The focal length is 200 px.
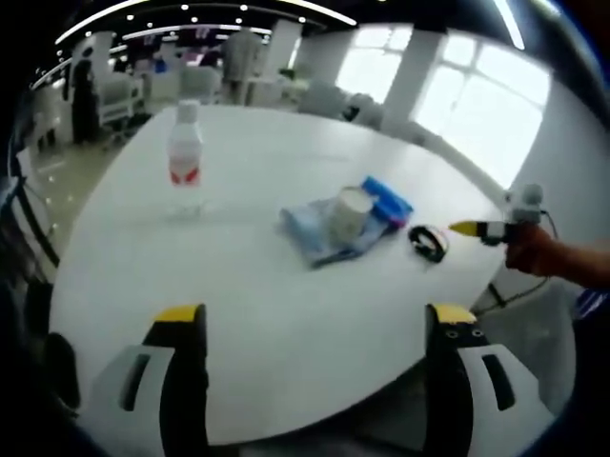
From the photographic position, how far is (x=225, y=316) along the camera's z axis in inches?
7.71

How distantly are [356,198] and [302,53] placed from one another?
20.094 feet

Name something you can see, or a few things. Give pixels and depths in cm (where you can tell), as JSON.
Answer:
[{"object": "blue tissue packet", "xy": [390, 201], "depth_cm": 41.6}, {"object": "white cup", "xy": [347, 213], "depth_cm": 27.6}, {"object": "black coiled cable", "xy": [426, 242]}, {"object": "clear water bottle", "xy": [185, 151]}, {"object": "round white table", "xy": [276, 295], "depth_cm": 23.8}, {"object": "flat light-blue pouch", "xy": [309, 228], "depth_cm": 32.4}]

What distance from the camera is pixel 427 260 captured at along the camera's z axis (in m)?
0.381

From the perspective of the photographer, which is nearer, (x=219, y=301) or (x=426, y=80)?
(x=219, y=301)

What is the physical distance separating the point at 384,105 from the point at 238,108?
8.911 ft

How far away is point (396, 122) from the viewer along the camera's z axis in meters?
1.453

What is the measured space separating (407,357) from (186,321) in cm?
26.9

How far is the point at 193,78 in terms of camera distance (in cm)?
142.8

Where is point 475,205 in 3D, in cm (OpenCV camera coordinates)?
(93.8, -10.6, 89.5)

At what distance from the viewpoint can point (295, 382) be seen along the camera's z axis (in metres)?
0.163

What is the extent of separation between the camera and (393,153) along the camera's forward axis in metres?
0.976

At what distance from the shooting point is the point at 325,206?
383 millimetres

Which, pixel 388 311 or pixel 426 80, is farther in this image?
pixel 426 80

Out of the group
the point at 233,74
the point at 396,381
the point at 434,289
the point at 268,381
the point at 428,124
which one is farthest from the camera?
the point at 428,124

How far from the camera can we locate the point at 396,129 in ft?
4.833

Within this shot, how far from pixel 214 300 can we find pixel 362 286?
0.206m

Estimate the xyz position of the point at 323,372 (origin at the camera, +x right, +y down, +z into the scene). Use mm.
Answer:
(12, 164, 178)
